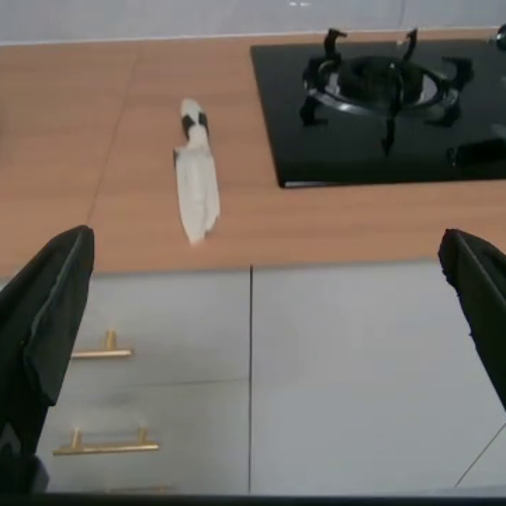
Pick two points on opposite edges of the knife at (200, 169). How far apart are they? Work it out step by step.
Real size ≈ 3.9 cm
Edge pixels: (176, 172), (215, 168)
Size in pixels = sqrt((215 - 176)^2 + (172 - 168)^2) = 39 px
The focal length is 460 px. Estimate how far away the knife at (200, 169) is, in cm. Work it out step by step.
Depth = focal length * real size / size in pixels = 460 * 3.9 / 39 = 46.0 cm
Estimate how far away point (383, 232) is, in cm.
40.6
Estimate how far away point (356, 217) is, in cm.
41.9
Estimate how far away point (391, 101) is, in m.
0.552
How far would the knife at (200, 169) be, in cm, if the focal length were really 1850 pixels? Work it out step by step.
Depth = focal length * real size / size in pixels = 1850 * 3.9 / 39 = 185.0 cm
